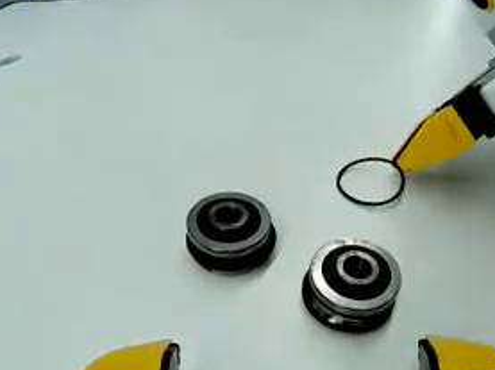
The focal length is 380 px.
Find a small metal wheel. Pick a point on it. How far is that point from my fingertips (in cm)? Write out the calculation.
Where the fingertips would meet: at (306, 346), depth ≈ 11.6 cm
Small metal wheel: at (351, 283), depth ≈ 15.2 cm
Ahead = object depth - fingertip depth = 15.2 - 11.6 = 3.6 cm
Right of the fingertips ≈ 2.0 cm
Down from the fingertips ≈ -1.1 cm
Straight-line distance = √(ahead² + right² + down²) = √(3.6² + 2.0² + (-1.1)²) = 4.3 cm
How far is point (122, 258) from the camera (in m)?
0.175
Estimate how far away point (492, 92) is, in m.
0.191
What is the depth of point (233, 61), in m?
0.399
